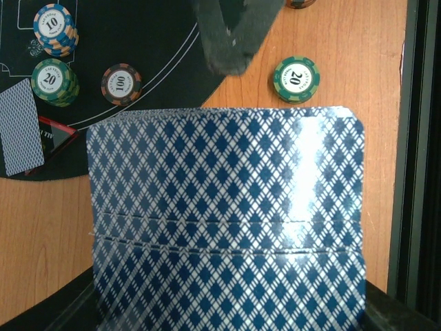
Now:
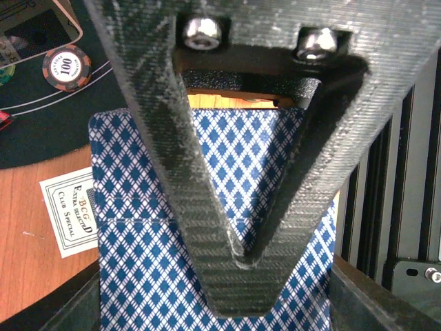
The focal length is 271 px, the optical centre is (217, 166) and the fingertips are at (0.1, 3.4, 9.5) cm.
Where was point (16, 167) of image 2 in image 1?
[82, 176]
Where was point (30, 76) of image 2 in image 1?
[91, 95]
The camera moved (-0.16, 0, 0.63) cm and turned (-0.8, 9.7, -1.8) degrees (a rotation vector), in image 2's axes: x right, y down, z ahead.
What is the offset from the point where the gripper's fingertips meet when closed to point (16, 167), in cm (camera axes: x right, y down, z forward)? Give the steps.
Match in image 1: (82, 176)
Lens distortion: small
Without the rotation = (82, 176) rotated by (0.8, -9.7, 1.8) degrees = (19, 168)
Parallax in x = 19 - 16 = 3 px, too small to triangulate
Depth by eye ≈ 23.5 cm
Right of the camera ≈ -17.7 cm
Down from the camera ≈ 0.1 cm
From the fingertips = (right, down, depth) - fingertips = (-17.7, 0.1, 23.5) - (0.1, 3.4, 9.5) = (-17.8, -3.3, 14.0) cm
Would closing now pinch that exact spot? no
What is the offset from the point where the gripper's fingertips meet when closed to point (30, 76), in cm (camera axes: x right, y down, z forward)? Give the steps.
Match in image 1: (91, 95)
Lens distortion: small
Without the rotation = (91, 95) rotated by (0.8, -9.7, 1.8) degrees = (32, 78)
Parallax in x = 32 - 30 = 2 px, too small to triangulate
Depth by eye ≈ 23.5 cm
Right of the camera ≈ -16.5 cm
Down from the camera ≈ -7.9 cm
From the fingertips = (right, down, depth) - fingertips = (-16.5, -7.9, 23.5) - (0.1, 3.4, 9.5) = (-16.6, -11.3, 14.0) cm
Would closing now pinch that exact spot? no
